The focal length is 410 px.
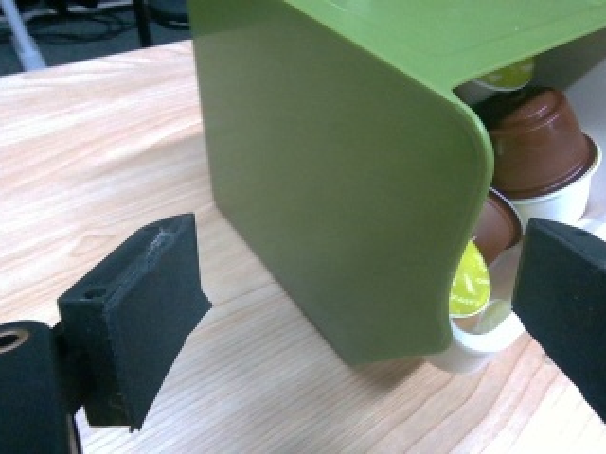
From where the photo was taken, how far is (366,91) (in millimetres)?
97

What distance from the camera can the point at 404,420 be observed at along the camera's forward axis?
0.530 feet

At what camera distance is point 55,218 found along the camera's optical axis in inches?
8.75

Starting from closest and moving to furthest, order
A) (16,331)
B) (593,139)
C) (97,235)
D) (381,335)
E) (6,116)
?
(16,331) → (381,335) → (593,139) → (97,235) → (6,116)

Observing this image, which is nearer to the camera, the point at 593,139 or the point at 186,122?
the point at 593,139

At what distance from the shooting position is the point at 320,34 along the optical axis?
0.102 meters

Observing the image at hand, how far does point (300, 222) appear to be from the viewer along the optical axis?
0.502ft

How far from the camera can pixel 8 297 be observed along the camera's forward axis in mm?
189

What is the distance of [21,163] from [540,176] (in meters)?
0.277

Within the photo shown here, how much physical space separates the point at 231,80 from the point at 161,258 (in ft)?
0.306

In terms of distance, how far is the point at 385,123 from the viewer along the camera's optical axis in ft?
0.313

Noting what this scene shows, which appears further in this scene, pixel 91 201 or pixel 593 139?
pixel 91 201

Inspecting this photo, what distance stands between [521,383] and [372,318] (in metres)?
0.090

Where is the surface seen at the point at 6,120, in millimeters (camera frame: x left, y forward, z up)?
(194, 276, 70)

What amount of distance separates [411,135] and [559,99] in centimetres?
10.4

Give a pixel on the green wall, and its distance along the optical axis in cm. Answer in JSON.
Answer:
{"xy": [326, 171], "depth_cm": 12.4}

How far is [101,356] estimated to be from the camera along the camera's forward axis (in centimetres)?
6.9

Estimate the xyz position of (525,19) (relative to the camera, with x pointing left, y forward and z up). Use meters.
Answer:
(-0.065, 0.116, 0.060)
